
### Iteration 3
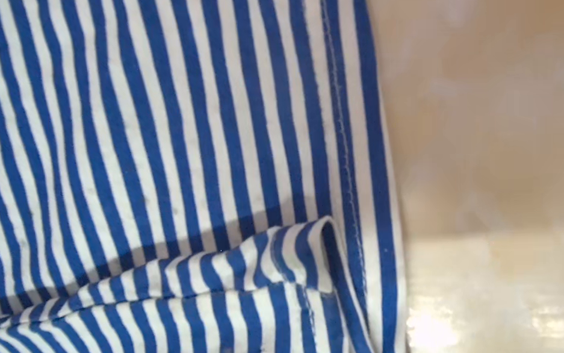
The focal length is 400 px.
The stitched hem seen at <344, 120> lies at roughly 11.5 cm from the camera.
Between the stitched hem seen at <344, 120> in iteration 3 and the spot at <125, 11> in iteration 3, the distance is 7.3 cm.

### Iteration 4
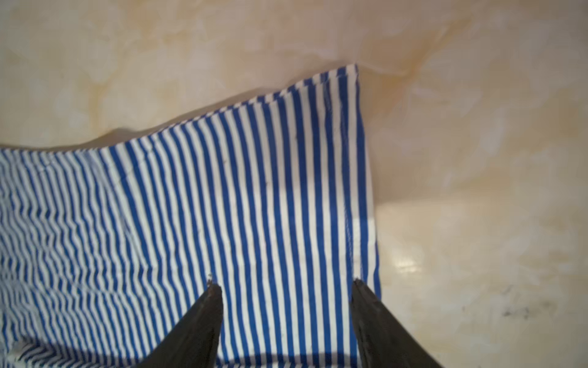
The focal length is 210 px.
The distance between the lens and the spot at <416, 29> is 10.6 cm.
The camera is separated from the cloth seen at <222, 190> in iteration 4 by 14.4 cm.
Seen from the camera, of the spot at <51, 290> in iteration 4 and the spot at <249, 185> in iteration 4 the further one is the spot at <51, 290> in iteration 4.
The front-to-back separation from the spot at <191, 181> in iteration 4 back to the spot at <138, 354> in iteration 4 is 4.4 cm.
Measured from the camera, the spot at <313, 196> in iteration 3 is 12.4 cm away.
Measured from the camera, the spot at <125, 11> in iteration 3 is 12.6 cm away.
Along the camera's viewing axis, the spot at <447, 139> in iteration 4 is 11.3 cm out.
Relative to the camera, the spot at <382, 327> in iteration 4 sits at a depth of 7.2 cm.
